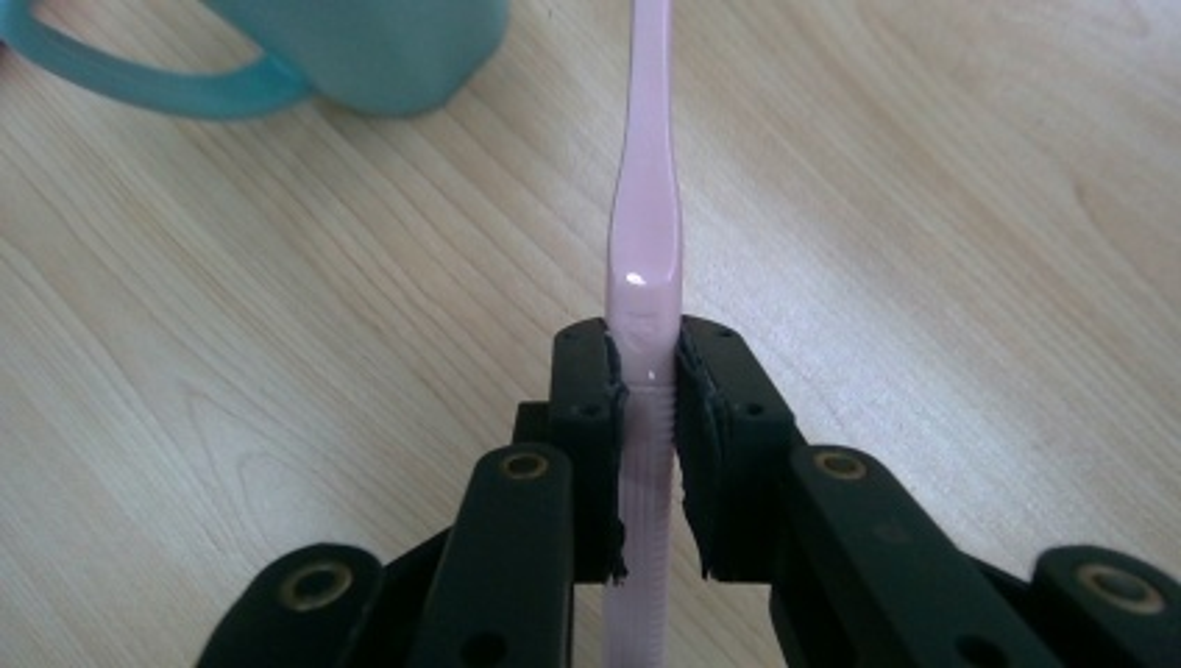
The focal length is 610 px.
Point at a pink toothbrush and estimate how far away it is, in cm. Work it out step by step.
Position in the image: (644, 215)
Edge pixels: (610, 333), (674, 334)
Size in the image = √((674 − 610)² + (334 − 333)²) = 64 px
Physical size ≈ 1.0 cm
Distance = focal length × physical size / size in the image = 610 × 1.0 / 64 = 9.5 cm
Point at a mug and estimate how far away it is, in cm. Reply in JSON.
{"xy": [382, 54], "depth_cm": 15.6}
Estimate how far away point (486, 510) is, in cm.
6.4
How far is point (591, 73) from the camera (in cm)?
19.2
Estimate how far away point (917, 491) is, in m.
0.17
